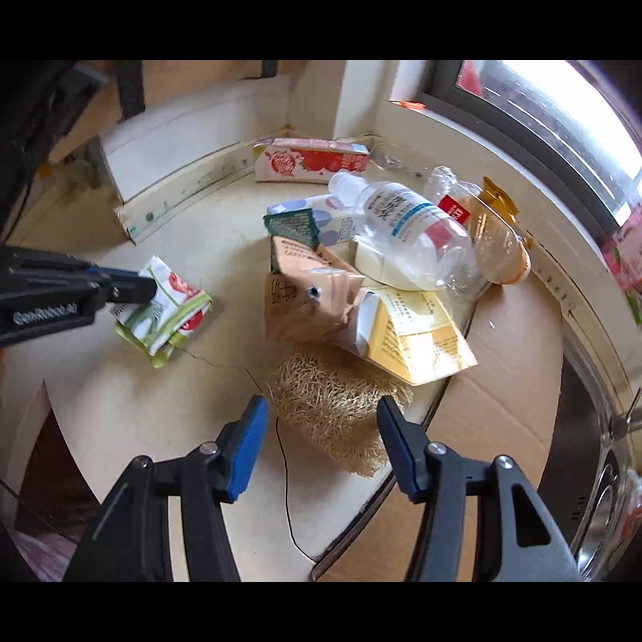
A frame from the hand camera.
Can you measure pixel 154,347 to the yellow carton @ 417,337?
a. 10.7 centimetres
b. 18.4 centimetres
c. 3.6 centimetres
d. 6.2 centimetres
b

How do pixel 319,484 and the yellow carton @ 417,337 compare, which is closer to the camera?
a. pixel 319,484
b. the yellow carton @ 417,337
a

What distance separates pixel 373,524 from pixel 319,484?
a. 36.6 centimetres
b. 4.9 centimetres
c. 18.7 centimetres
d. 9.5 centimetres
b

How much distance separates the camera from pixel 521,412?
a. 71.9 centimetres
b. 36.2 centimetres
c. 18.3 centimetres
c

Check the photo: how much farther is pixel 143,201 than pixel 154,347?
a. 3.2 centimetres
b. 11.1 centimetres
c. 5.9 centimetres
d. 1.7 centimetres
c

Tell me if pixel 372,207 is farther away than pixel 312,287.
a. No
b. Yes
b

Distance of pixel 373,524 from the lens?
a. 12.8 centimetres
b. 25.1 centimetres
a

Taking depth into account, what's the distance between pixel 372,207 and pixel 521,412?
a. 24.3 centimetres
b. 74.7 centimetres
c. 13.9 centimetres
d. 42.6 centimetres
a

